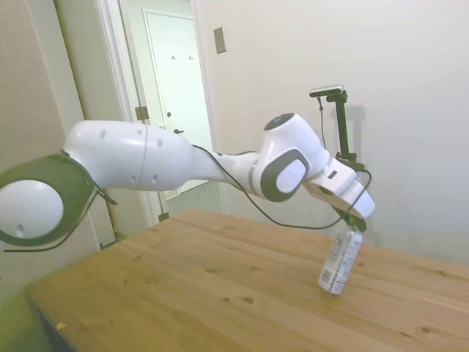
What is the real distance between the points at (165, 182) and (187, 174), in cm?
3.9
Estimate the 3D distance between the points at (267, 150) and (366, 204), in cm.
22.2
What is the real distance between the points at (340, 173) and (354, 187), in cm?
3.8
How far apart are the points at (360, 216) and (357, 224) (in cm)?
10.0
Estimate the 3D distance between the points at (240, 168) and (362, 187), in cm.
24.9
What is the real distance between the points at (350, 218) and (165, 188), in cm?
43.0
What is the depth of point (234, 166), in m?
0.635
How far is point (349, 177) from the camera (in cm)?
56.2
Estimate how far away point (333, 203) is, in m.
0.655
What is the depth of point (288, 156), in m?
0.543
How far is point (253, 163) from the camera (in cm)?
59.1
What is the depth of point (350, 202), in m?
0.562
